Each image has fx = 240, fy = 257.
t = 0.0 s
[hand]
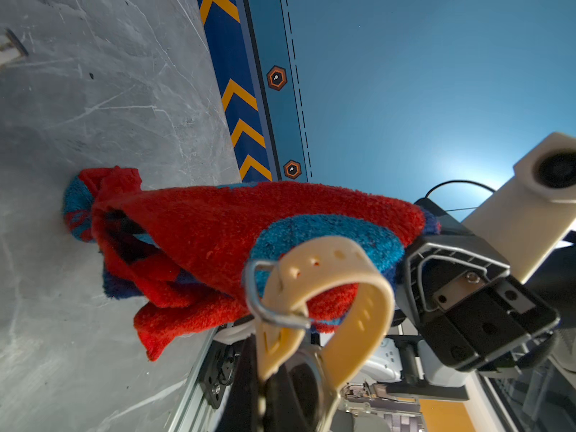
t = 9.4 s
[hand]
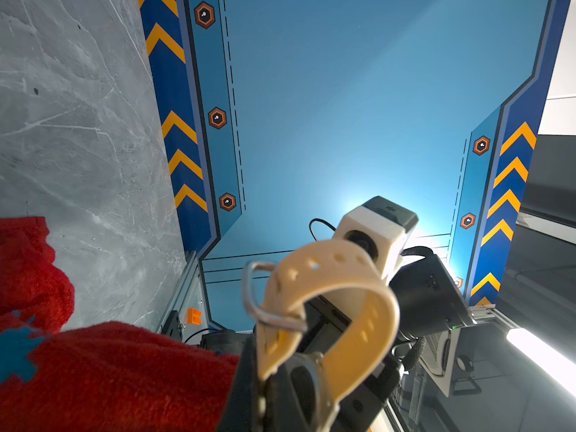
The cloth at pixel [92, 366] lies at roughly 94 mm from the camera.
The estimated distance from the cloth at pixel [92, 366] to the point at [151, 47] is 617 mm.
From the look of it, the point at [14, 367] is 89 mm from the camera.
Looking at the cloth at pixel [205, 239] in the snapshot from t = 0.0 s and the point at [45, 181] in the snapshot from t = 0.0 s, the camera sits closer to the cloth at pixel [205, 239] in the snapshot from t = 0.0 s.
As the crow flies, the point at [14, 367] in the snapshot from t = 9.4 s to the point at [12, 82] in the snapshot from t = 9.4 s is 199 mm.
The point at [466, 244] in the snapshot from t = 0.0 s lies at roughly 159 mm from the camera.
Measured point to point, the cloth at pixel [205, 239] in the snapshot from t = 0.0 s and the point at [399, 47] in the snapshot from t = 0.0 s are 552 mm apart.
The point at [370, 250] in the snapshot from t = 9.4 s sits 147 mm from the camera.
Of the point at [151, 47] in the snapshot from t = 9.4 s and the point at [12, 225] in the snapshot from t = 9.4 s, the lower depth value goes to the point at [12, 225] in the snapshot from t = 9.4 s.
